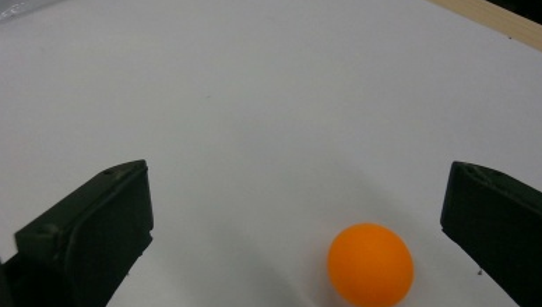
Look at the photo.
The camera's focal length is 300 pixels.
The real-world distance between the spot at pixel (95, 205) and the spot at pixel (20, 169) is approximately 17.0cm.
In camera coordinates, the spot at pixel (280, 196) has a depth of 18.6cm.
The scene depth at the spot at pixel (416, 27) is 28.3cm.
From the viewpoint of this photo, the spot at pixel (20, 169) is 18.6cm away.
Along the camera's viewing axis, the spot at pixel (95, 205) is 6.4cm out.
The spot at pixel (398, 83) lies at roughly 24.3cm from the camera.
The distance from the camera to the spot at pixel (451, 50) comes out to 26.8cm.
